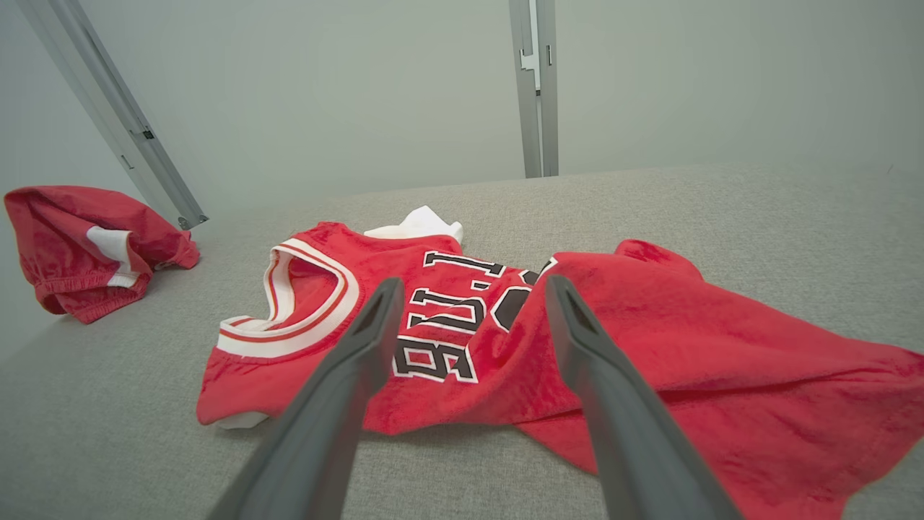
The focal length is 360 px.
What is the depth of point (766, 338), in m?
0.172
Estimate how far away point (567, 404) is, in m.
0.188
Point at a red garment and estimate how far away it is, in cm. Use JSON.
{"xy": [94, 239], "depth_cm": 36.0}
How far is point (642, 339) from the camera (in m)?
0.184
